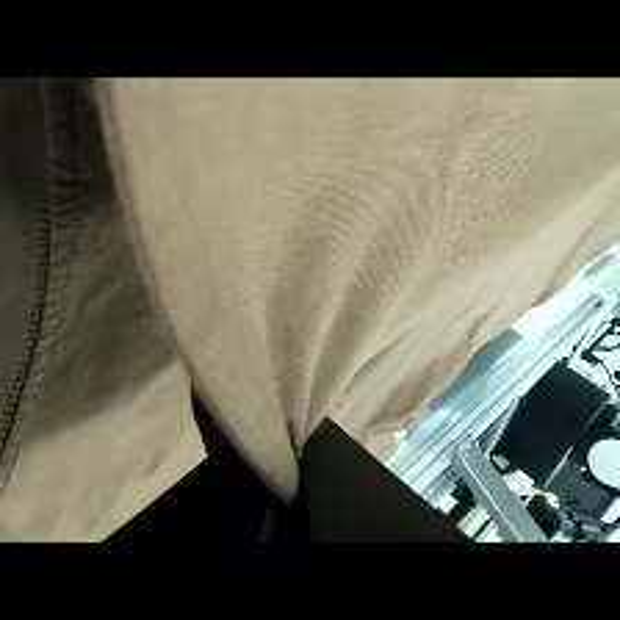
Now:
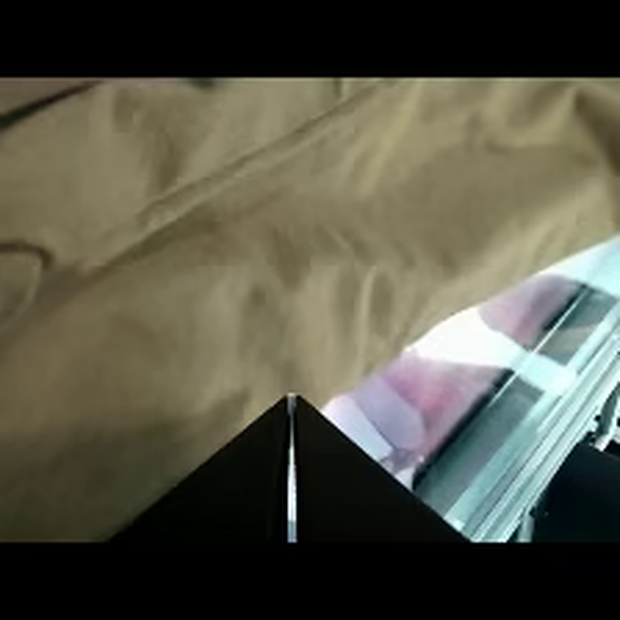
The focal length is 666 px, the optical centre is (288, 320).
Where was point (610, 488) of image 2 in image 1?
[580, 394]
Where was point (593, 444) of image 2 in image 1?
[568, 365]
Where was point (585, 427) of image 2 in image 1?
[566, 351]
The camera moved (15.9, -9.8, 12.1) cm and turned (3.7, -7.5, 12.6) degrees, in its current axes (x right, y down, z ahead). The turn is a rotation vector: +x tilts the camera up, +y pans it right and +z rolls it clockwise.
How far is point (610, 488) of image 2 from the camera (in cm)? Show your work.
Same point in image 1: (580, 394)
Lens distortion: small
Corrected for the turn = (580, 394) rotated by (-3.7, 7.5, -12.6) degrees = (708, 364)
Parallax in y = 364 - 488 = -124 px
Pixels from centre = 364 - 320 = 44 px
Depth = (focal length * move down - pixels from centre * move ahead) / parallax = (666 * (-9.8) - 44 * 12.1) / (-124) = (-6526.8 - 532.4) / (-124) = -7059.2 / (-124) = 56.9 cm
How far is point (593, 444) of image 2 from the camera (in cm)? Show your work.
Same point in image 1: (568, 365)
Lens distortion: small
Corrected for the turn = (568, 365) rotated by (-3.7, 7.5, -12.6) degrees = (686, 336)
Parallax in y = 336 - 444 = -108 px
Pixels from centre = 336 - 320 = 16 px
Depth = (focal length * move down - pixels from centre * move ahead) / parallax = (666 * (-9.8) - 16 * 12.1) / (-108) = (-6526.8 - 193.6) / (-108) = -6720.4 / (-108) = 62.2 cm
